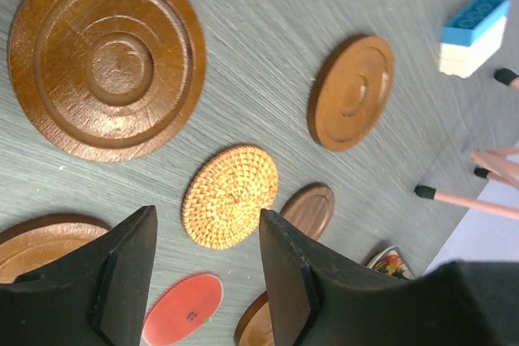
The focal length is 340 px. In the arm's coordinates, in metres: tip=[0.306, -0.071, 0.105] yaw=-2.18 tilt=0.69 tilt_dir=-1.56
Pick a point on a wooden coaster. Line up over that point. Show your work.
Wooden coaster: pixel (107, 55)
Going straight down, the gripper lands at: (129, 146)
Error right in the picture ~ -0.006 m
Error up in the picture ~ 0.054 m
Picture right, in the arm's axes = (cos(yaw), sin(yaw)) = (cos(-2.18), sin(-2.18)) = (-0.572, -0.820)
Picture up, in the arm's axes = (-sin(yaw), cos(yaw)) = (0.820, -0.572)
Move = error right * picture right + error up * picture up = -0.006 * (-0.572, -0.820) + 0.054 * (0.820, -0.572) = (0.048, -0.026) m
Target = tip + move = (0.306, -0.071) + (0.048, -0.026) = (0.354, -0.097) m
Distance to move = sqrt(0.048**2 + (-0.026)**2) = 0.055 m
Lined up already (within 0.02 m)? 0.055 >= 0.02, so no
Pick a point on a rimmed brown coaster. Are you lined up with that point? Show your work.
Rimmed brown coaster: pixel (46, 237)
Going straight down, the gripper lands at: (129, 146)
Error right in the picture ~ -0.058 m
Error up in the picture ~ -0.046 m
Picture right, in the arm's axes = (cos(yaw), sin(yaw)) = (cos(-2.18), sin(-2.18)) = (-0.572, -0.820)
Picture up, in the arm's axes = (-sin(yaw), cos(yaw)) = (0.820, -0.572)
Move = error right * picture right + error up * picture up = -0.058 * (-0.572, -0.820) + (-0.046) * (0.820, -0.572) = (-0.005, 0.074) m
Target = tip + move = (0.306, -0.071) + (-0.005, 0.074) = (0.301, 0.003) m
Distance to move = sqrt((-0.005)**2 + 0.074**2) = 0.074 m
Lined up (within 0.02 m)? 0.074 >= 0.02, so no
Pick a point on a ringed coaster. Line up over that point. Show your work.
Ringed coaster: pixel (232, 189)
Going straight down, the gripper lands at: (129, 146)
Error right in the picture ~ 0.085 m
Error up in the picture ~ -0.063 m
Picture right, in the arm's axes = (cos(yaw), sin(yaw)) = (cos(-2.18), sin(-2.18)) = (-0.572, -0.820)
Picture up, in the arm's axes = (-sin(yaw), cos(yaw)) = (0.820, -0.572)
Move = error right * picture right + error up * picture up = 0.085 * (-0.572, -0.820) + (-0.063) * (0.820, -0.572) = (-0.100, -0.034) m
Target = tip + move = (0.306, -0.071) + (-0.100, -0.034) = (0.206, -0.105) m
Distance to move = sqrt((-0.100)**2 + (-0.034)**2) = 0.106 m
Lined up already (within 0.02 m)? 0.106 >= 0.02, so no
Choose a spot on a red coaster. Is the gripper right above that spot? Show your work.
Red coaster: pixel (188, 303)
Going straight down, the gripper lands at: (129, 146)
Error right in the picture ~ 0.044 m
Error up in the picture ~ -0.180 m
Picture right, in the arm's axes = (cos(yaw), sin(yaw)) = (cos(-2.18), sin(-2.18)) = (-0.572, -0.820)
Picture up, in the arm's axes = (-sin(yaw), cos(yaw)) = (0.820, -0.572)
Move = error right * picture right + error up * picture up = 0.044 * (-0.572, -0.820) + (-0.180) * (0.820, -0.572) = (-0.173, 0.067) m
Target = tip + move = (0.306, -0.071) + (-0.173, 0.067) = (0.133, -0.004) m
Distance to move = sqrt((-0.173)**2 + 0.067**2) = 0.186 m
Lined up (within 0.02 m)? 0.186 >= 0.02, so no
